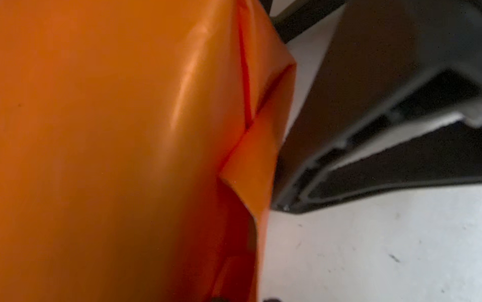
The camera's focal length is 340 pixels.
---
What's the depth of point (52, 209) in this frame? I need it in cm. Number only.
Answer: 7.8
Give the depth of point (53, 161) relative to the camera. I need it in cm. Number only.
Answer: 8.1
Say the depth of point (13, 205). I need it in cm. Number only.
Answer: 8.1
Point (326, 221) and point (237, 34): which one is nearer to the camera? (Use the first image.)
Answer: point (237, 34)
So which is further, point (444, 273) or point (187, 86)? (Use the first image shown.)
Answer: point (444, 273)
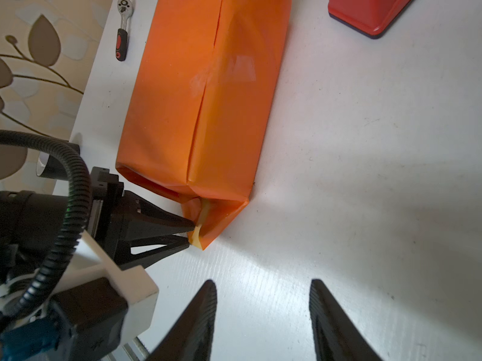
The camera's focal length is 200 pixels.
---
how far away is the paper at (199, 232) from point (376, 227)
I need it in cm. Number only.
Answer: 17.2
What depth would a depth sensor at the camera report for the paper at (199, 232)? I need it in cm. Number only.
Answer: 23.2
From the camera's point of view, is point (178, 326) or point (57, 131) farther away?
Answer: point (57, 131)
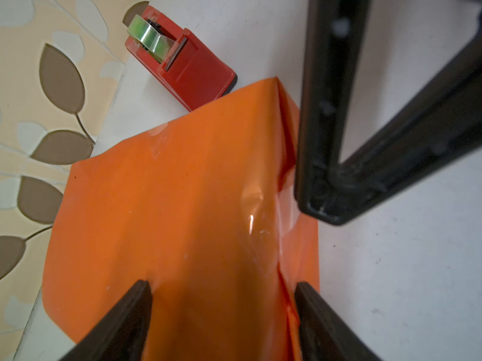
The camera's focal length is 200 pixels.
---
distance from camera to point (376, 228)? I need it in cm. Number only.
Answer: 12.3
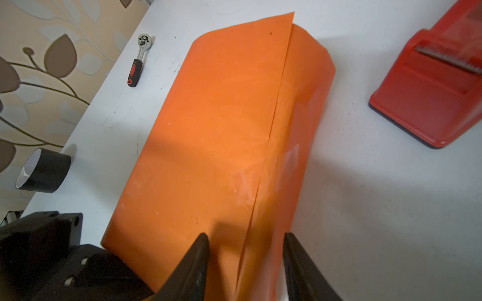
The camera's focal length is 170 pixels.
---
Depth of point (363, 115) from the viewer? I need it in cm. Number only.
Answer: 15.7
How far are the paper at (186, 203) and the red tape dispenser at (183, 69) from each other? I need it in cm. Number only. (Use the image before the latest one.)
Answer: 13.7
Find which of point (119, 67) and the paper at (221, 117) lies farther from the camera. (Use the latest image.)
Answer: point (119, 67)
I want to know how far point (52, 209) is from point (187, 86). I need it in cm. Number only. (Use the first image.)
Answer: 4.0
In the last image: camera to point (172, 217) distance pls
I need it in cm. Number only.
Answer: 11.2
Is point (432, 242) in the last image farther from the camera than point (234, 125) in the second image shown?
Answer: no
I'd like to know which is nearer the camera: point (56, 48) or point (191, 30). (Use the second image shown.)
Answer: point (191, 30)
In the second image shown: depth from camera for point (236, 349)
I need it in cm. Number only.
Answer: 19.2
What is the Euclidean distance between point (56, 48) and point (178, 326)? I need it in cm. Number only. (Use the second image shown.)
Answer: 79.6
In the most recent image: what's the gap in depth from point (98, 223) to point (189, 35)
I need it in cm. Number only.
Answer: 9.5
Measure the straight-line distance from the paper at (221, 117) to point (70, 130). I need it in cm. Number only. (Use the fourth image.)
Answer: 65.0
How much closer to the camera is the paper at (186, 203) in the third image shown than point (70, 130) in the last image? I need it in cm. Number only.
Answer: 41.4
